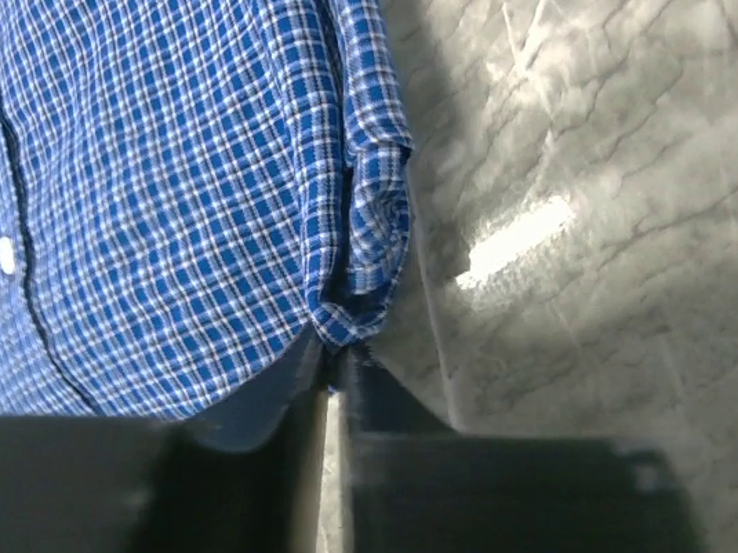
**What's the camera depth reading for the spot at (x=233, y=309)?
A: 5 centimetres
B: 15 centimetres
C: 25 centimetres
D: 9 centimetres**
B

**Report the depth value at the spot at (x=193, y=215).
A: 8 centimetres
B: 3 centimetres
C: 15 centimetres
D: 5 centimetres**
C

**Distance, the spot at (x=232, y=313) to the spot at (x=720, y=272)?
A: 21 centimetres
B: 12 centimetres**
B

**What is the distance between the camera and the spot at (x=232, y=313)?
A: 47 centimetres
B: 15 centimetres
C: 8 centimetres
D: 27 centimetres**
B

**How far away does the spot at (x=522, y=395) sit from the point where this was shot?
A: 29 centimetres
B: 13 centimetres**
B

**Would you say the spot at (x=160, y=215) is behind the spot at (x=720, y=272), depth-wise, from the camera's view?
A: Yes
B: No**
A

